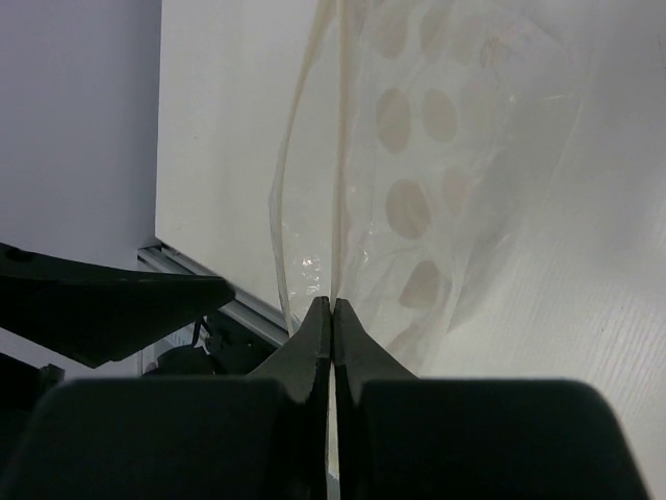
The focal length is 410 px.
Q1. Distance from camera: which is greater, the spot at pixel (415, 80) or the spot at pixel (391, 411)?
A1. the spot at pixel (415, 80)

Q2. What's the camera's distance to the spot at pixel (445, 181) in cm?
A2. ~33.6 cm

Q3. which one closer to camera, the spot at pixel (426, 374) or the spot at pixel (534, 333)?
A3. the spot at pixel (534, 333)

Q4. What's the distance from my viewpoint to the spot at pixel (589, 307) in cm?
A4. ~29.5 cm

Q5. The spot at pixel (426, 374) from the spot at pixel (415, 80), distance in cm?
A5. ~26.3 cm

